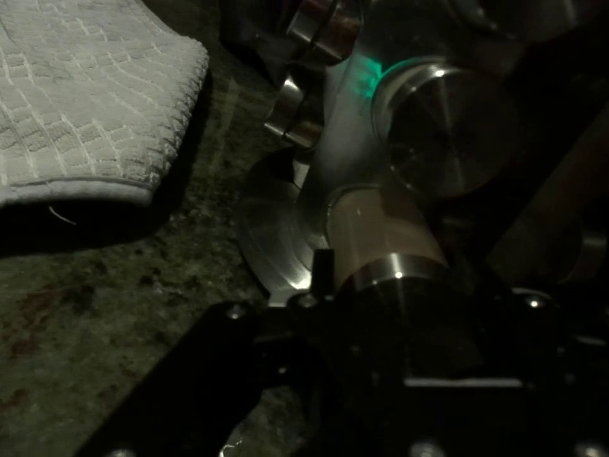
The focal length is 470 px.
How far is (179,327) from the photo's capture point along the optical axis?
217 millimetres

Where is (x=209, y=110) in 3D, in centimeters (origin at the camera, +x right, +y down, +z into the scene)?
(-8.0, -9.9, 39.2)

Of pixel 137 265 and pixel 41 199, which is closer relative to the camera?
pixel 41 199

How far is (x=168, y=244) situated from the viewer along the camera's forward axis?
258mm

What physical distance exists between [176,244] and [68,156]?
74 millimetres

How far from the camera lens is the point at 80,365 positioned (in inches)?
7.42

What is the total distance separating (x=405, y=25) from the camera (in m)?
0.162

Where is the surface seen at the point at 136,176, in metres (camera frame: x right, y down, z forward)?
(-0.088, -0.027, 0.243)

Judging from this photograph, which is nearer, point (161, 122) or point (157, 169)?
point (157, 169)

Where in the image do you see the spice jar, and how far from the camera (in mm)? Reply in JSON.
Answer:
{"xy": [382, 229], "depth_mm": 162}

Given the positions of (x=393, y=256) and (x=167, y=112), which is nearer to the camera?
(x=393, y=256)

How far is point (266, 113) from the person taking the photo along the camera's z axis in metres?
0.429

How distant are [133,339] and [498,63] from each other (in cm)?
18.3

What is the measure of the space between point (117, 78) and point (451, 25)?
277 millimetres

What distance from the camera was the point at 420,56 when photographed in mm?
163

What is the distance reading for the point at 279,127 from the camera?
25.8 centimetres

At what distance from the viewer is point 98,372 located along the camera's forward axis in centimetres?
18.9

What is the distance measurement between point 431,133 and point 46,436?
171 millimetres
